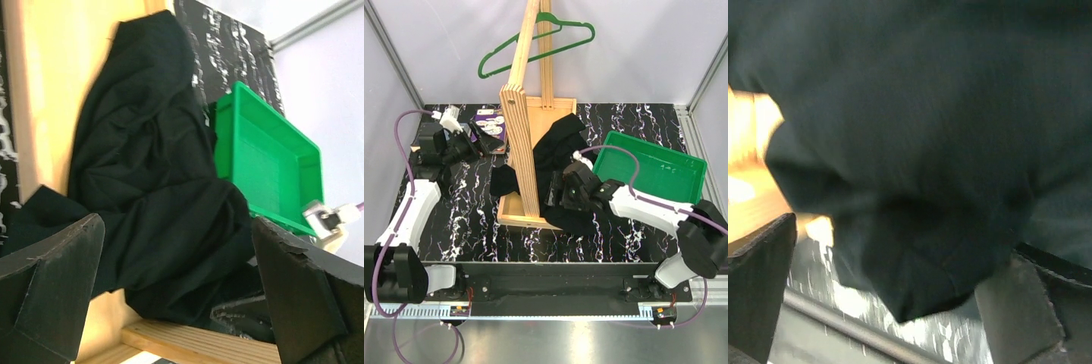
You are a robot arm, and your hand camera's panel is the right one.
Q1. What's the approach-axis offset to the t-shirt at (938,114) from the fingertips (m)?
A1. 0.018 metres

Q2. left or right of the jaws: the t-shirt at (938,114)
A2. Right

